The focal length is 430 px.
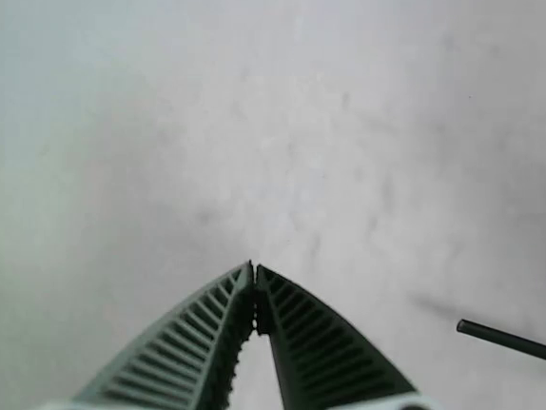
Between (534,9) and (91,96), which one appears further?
(91,96)

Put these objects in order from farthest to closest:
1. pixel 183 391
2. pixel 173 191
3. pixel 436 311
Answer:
pixel 173 191 → pixel 436 311 → pixel 183 391

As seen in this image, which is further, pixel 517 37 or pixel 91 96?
pixel 91 96

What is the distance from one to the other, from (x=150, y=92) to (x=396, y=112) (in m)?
0.107

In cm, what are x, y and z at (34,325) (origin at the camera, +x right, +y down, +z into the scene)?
(-9.9, 5.0, 18.1)

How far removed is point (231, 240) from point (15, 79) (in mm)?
132

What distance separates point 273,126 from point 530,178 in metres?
0.100

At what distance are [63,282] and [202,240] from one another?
62 millimetres

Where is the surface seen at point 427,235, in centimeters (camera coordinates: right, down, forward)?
(5.8, 1.1, 16.5)

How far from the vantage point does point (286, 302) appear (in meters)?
0.108

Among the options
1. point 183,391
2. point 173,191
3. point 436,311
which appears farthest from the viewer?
point 173,191

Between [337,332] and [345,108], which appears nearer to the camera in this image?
[337,332]

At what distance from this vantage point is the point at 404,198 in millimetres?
168

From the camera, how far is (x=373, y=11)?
0.182 metres

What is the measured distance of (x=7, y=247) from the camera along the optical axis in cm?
19.0

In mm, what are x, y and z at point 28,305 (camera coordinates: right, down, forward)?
(-103, 42, 183)

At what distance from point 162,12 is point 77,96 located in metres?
0.055

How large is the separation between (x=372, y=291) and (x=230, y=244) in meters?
0.058

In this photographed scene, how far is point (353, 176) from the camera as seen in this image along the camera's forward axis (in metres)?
0.173

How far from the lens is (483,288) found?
0.159 metres

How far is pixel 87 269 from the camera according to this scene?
0.598 feet

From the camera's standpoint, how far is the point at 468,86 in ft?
0.562

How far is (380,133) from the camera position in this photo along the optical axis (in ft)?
0.570
